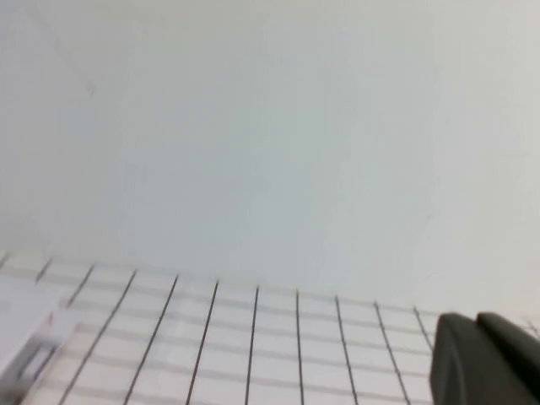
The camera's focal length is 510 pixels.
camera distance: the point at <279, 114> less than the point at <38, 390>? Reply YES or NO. NO
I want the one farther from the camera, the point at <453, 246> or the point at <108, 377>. the point at <453, 246>
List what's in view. A white surface with dark lines, a plain pale backdrop, a blurry light-coloured object at the left edge and a dark shape at the lower right.
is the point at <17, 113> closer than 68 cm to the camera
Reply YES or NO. YES
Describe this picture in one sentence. A camera looks across a white surface marked with a dark grid towards a blank pale background, with a dark blurred shape poking in at the lower right.
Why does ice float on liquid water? Ice is less dense than liquid water because its molecules are spaced further apart when frozen.
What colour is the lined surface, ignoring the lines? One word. White
